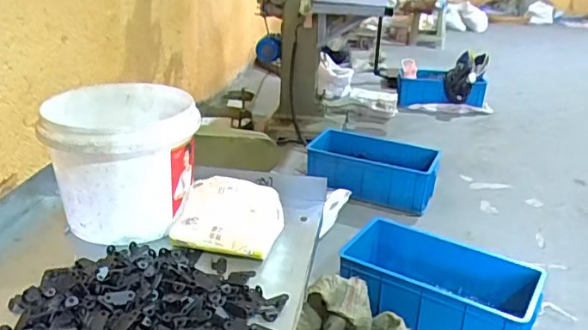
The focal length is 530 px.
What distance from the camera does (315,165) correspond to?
98.56 inches

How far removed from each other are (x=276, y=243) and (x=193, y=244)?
0.333ft

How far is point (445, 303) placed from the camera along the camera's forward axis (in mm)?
1605

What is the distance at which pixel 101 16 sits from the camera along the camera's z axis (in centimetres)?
219.6

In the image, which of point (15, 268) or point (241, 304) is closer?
point (241, 304)

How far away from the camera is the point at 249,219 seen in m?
0.617

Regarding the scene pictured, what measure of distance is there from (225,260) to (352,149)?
2.019 meters

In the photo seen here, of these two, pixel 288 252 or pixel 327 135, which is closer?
pixel 288 252

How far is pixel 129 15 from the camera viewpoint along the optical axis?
2399 mm

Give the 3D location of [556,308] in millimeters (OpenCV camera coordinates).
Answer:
(919, 504, 1861)

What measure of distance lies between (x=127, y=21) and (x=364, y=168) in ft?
4.157

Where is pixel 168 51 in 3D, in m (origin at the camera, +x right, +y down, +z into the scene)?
(-0.668, -0.604, 2.818)

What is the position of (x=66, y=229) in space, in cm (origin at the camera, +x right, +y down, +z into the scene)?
(-28.8, 8.2, 67.4)

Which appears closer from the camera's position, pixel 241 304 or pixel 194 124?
pixel 241 304

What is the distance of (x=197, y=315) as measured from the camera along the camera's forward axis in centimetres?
52.2

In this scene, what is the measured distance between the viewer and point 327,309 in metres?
1.466

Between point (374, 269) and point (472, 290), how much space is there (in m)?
0.413

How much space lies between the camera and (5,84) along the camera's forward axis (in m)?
1.786

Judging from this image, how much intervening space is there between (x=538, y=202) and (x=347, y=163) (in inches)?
41.09

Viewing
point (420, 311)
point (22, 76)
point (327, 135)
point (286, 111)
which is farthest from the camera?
point (286, 111)

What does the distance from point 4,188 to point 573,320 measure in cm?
200.1

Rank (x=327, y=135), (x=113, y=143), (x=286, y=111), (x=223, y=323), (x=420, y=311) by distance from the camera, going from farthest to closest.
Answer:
(x=286, y=111) > (x=327, y=135) > (x=420, y=311) > (x=113, y=143) > (x=223, y=323)

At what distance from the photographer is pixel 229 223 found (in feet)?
2.047
